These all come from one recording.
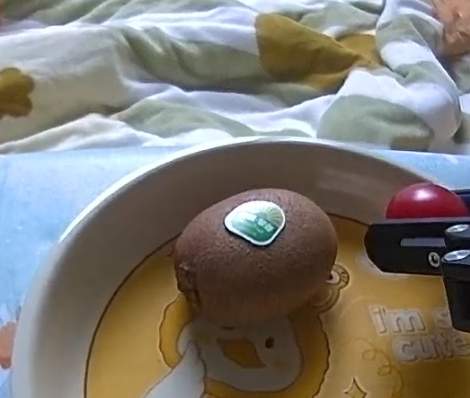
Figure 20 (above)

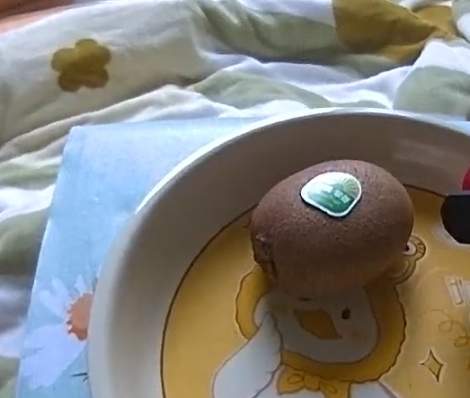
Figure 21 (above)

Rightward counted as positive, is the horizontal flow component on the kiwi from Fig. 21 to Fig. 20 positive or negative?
negative
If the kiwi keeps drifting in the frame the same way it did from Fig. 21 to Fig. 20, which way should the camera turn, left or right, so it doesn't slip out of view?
left
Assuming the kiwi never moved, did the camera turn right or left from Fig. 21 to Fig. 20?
right
